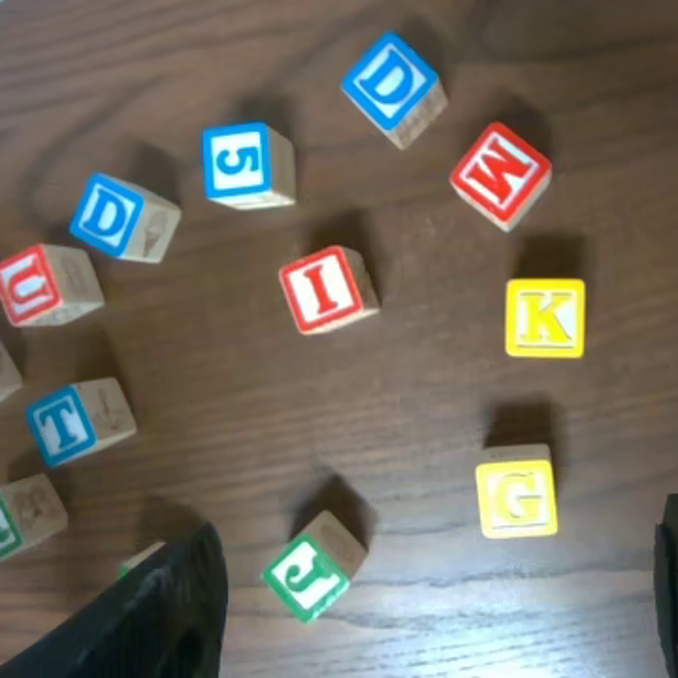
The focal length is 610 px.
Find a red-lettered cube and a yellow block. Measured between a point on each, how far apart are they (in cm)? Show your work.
Red-lettered cube: pixel (326, 281), depth ≈ 25.5 cm
Yellow block: pixel (545, 302), depth ≈ 23.9 cm
Offset across the image ≈ 8.8 cm
Depth offset = 25.5 - 23.9 = 1.6 cm
Straight-line distance = √(offset across the image² + depth offset²) = √(8.8² + 1.6²) = 8.9 cm
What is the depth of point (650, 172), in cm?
26.0
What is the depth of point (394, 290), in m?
0.281
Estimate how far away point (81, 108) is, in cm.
30.6
